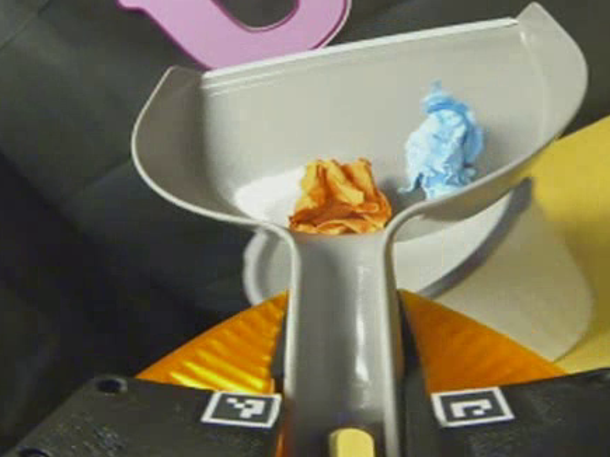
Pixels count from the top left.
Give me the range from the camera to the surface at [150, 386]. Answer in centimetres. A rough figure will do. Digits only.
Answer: 9
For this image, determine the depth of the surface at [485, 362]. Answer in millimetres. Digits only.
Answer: 98
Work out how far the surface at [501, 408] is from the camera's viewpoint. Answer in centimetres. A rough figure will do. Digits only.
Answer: 7
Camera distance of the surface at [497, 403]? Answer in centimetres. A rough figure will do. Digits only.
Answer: 7
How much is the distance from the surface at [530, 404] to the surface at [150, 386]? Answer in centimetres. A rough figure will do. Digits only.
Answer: 7
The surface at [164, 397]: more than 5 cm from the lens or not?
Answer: yes
